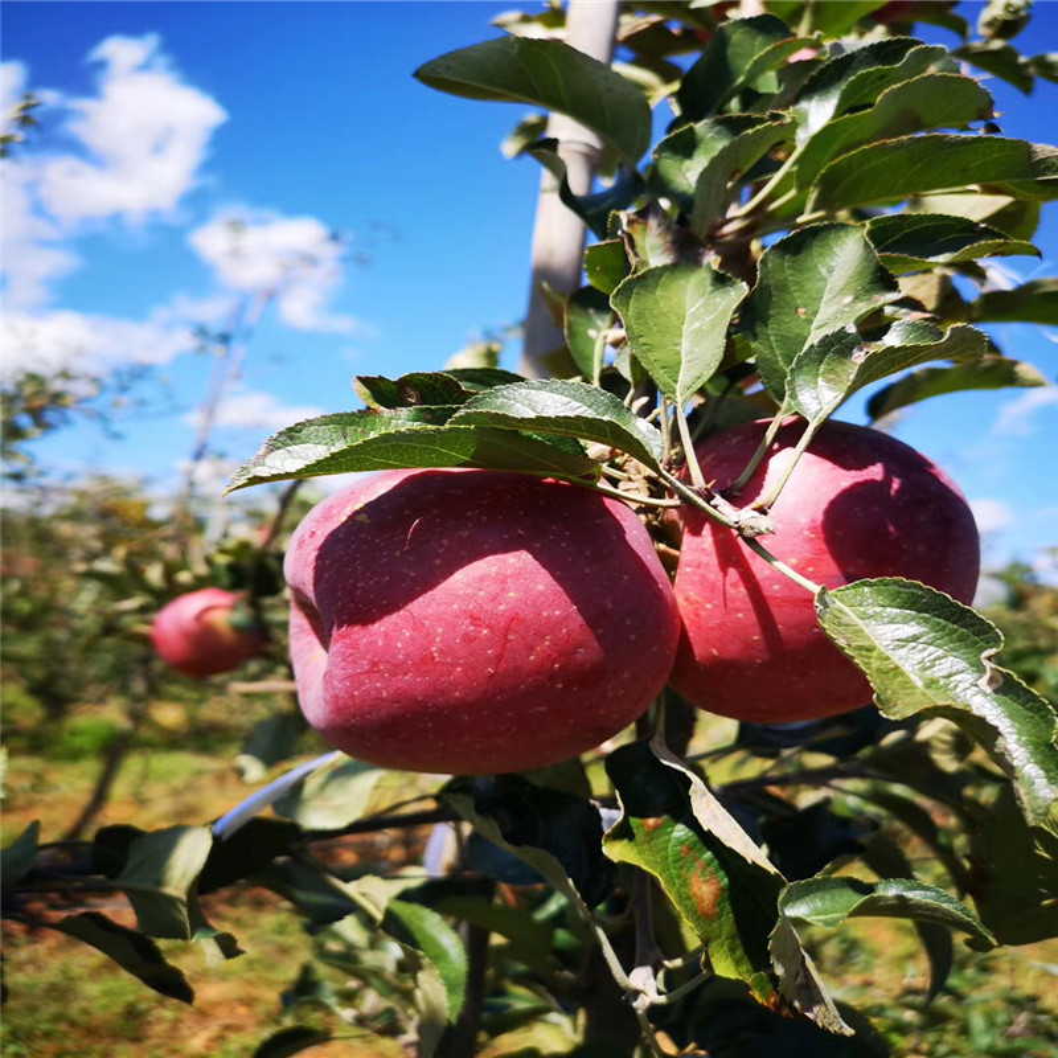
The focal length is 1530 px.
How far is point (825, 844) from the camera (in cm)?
40.9
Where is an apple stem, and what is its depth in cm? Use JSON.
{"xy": [628, 495], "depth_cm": 32.3}
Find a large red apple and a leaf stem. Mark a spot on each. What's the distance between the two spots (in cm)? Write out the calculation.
Large red apple: at (474, 620), depth ~ 31.6 cm
Leaf stem: at (790, 467), depth ~ 30.8 cm
Offset in the image plane ~ 7.1 cm
Depth offset = 31.6 - 30.8 = 0.8 cm
Straight-line distance = sqrt(offset in the image plane**2 + depth offset**2) = sqrt(7.1**2 + 0.8**2) = 7.1 cm
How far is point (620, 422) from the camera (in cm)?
30.1
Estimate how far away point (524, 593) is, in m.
0.317
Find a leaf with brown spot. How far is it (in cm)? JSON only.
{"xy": [712, 880], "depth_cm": 32.2}
